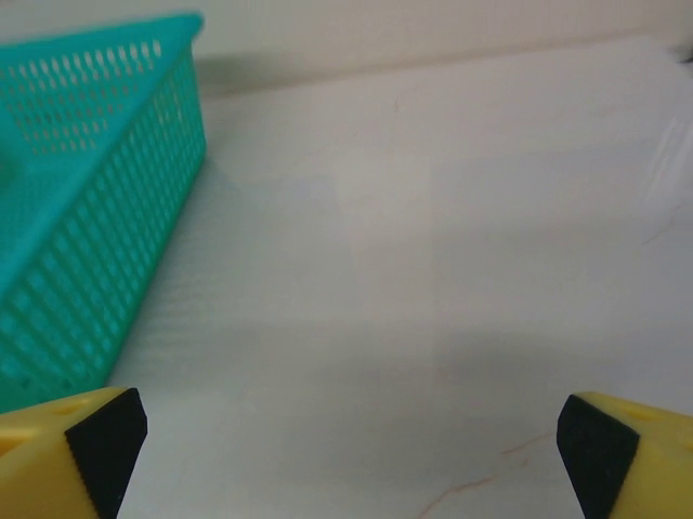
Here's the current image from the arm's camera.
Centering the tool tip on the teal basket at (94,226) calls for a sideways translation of 12.4 centimetres to the left.
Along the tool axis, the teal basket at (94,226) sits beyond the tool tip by 12.1 centimetres.
